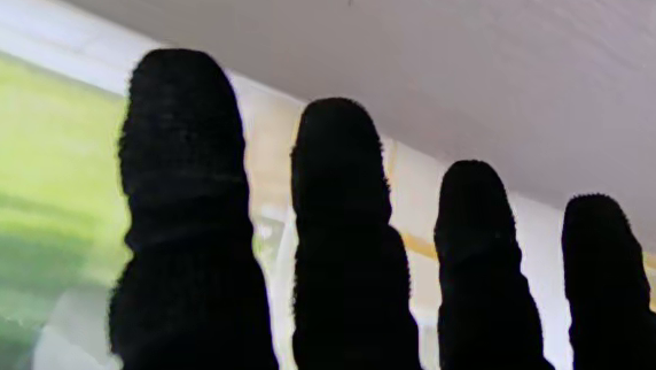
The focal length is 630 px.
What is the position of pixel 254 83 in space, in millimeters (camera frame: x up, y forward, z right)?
(61, 385, -42)

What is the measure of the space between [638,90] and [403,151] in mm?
170

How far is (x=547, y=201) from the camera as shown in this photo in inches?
17.92

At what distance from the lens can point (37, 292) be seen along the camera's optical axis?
31.6 cm

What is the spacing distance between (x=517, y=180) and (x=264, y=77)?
18.8cm

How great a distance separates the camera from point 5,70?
0.34 m

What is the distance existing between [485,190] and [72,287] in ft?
0.82

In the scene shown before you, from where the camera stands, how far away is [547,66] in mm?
286

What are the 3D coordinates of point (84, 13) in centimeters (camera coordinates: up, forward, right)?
(9.3, 36.2, -12.7)

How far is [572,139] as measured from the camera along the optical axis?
352 millimetres

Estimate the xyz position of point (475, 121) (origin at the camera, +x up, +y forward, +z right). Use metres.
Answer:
(0.038, 0.361, 0.087)

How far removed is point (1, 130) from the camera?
33.2 cm

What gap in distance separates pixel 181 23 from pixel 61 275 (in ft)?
0.43

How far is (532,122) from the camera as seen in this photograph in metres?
0.34

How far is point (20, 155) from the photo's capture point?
33.2 cm

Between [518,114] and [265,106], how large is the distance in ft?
0.49

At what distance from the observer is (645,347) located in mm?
103

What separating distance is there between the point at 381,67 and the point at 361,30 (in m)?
0.03
